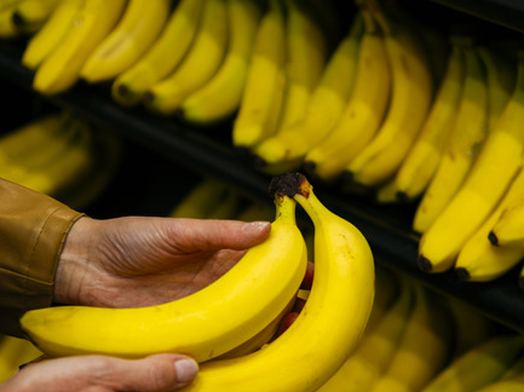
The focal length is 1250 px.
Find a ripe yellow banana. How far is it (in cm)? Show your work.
Pixel: (190, 312)
Edge pixels: (45, 351), (304, 269)
Size in pixels = √((304 − 45)² + (351 − 269)²) = 272 px
Real size ≈ 16.4 cm
Depth = focal length × real size / size in pixels = 1250 × 16.4 / 272 = 75.4 cm
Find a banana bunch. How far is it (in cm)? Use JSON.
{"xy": [52, 157], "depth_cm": 126.8}
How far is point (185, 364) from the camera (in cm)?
73.1
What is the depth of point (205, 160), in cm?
104.5
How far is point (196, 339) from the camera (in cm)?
74.6
